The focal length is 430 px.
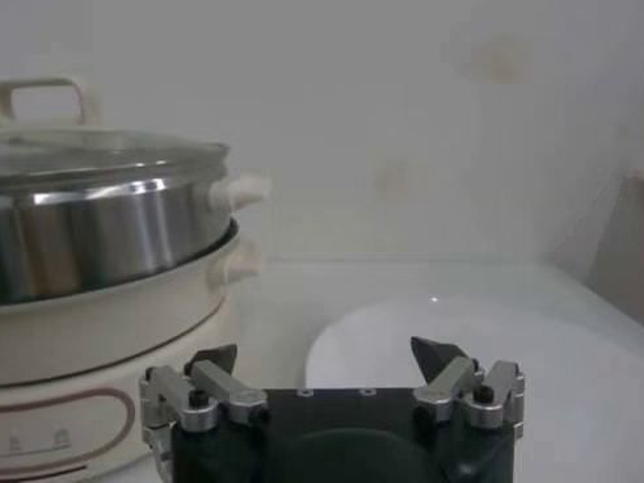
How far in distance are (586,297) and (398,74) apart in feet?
1.387

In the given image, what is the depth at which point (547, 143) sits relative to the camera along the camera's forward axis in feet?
2.299

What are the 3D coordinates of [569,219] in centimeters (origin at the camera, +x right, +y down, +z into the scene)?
(41.5, -3.6, 73.7)

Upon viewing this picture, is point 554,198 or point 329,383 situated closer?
point 329,383

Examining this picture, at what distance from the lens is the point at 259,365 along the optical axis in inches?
17.87

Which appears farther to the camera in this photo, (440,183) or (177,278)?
(440,183)

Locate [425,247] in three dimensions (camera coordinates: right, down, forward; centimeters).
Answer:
(17.6, 1.0, 74.4)

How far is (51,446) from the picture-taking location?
269 millimetres

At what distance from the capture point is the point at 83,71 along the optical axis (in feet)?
2.151

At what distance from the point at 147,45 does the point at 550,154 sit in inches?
25.66

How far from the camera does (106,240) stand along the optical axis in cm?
25.9

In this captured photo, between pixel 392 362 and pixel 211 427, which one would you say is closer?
pixel 211 427

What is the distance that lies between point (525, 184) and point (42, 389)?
2.322 ft

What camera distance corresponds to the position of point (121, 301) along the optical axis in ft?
0.898

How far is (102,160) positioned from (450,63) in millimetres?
560

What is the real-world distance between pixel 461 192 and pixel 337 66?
0.924 ft

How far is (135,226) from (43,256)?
54 mm

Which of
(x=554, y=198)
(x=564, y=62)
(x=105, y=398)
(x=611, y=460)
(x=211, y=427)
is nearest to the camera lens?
(x=211, y=427)

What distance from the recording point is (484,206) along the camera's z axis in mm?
727

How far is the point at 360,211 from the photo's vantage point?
0.726 meters

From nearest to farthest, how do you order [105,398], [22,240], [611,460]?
[22,240], [105,398], [611,460]

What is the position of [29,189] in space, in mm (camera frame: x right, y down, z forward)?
(-161, -28, 230)

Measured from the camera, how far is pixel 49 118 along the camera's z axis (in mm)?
678
